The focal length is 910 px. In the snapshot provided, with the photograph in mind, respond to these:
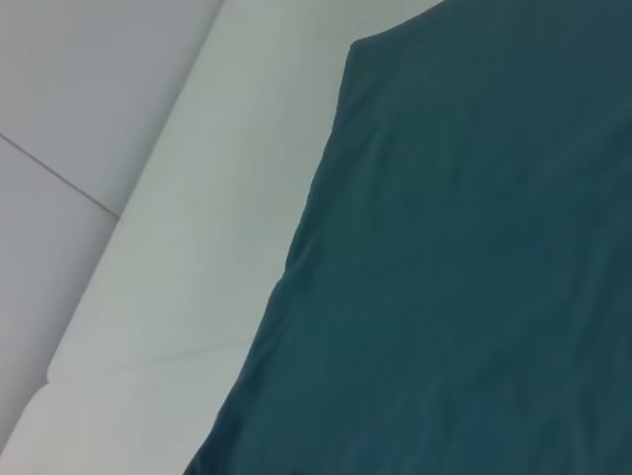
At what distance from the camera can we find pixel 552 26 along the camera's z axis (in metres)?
0.59

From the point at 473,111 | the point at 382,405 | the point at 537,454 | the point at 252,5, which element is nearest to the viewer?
the point at 537,454

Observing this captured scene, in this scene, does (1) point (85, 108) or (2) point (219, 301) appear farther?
(1) point (85, 108)

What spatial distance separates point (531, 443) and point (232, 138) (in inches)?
21.16

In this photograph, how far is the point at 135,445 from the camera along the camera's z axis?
678 millimetres

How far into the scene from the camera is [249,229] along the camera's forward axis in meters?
0.74

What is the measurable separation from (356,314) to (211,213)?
0.29 meters

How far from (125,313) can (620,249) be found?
508mm

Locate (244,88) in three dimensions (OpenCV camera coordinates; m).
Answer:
(-0.073, -0.153, 0.936)

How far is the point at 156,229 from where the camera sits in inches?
35.07

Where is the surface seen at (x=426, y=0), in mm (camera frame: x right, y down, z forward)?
(89, -192, 745)

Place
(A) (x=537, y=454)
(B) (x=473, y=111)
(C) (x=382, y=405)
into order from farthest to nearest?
(B) (x=473, y=111) > (C) (x=382, y=405) > (A) (x=537, y=454)

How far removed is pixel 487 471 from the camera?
0.42 metres

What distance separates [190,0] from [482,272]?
730 millimetres

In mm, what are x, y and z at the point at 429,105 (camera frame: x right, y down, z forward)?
(80, -93, 646)

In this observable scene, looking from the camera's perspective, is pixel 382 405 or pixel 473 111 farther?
pixel 473 111

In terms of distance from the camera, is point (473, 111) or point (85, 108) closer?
point (473, 111)

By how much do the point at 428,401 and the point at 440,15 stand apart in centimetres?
34.6

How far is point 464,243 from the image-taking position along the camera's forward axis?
0.53 meters

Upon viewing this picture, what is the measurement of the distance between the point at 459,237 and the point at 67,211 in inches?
21.74

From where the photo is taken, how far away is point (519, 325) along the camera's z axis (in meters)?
0.46

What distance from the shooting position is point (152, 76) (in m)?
1.06

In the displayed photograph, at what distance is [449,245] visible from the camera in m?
0.54
